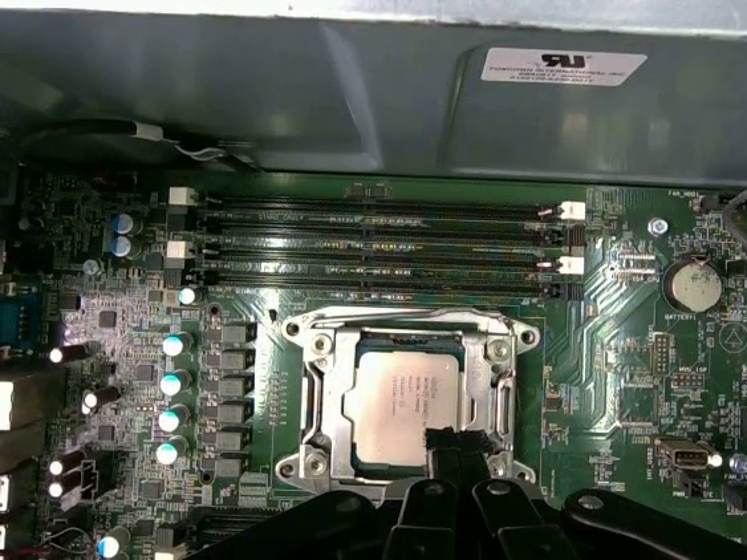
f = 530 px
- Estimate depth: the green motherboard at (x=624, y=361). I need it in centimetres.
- 21.1 centimetres
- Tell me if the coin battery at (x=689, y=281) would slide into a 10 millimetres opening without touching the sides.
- Nope
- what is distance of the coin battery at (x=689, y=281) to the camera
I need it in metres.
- 0.207 metres
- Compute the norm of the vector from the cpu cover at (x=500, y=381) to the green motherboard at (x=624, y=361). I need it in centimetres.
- 5.2 centimetres
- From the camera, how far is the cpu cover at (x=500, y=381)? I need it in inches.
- 8.0 inches
